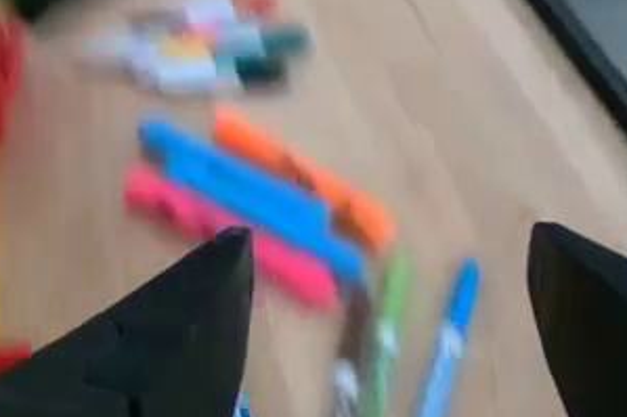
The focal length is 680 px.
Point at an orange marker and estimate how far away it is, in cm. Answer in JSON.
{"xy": [365, 223], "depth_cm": 38.0}
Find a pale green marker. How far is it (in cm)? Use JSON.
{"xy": [397, 271], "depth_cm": 36.7}
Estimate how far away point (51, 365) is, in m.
0.06
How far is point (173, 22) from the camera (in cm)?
45.7
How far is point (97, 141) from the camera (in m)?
0.39
